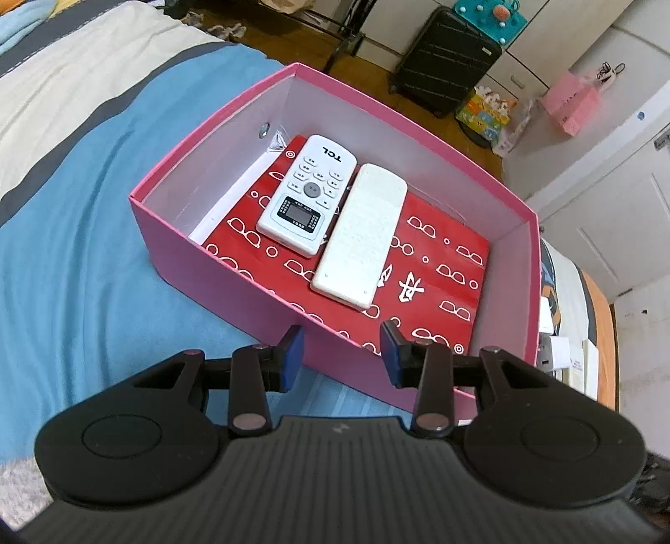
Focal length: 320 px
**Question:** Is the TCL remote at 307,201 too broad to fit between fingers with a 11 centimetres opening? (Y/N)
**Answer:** N

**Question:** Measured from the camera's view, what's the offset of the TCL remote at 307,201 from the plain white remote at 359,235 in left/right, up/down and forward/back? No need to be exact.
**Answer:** Left 5 centimetres, up 3 centimetres and back 0 centimetres

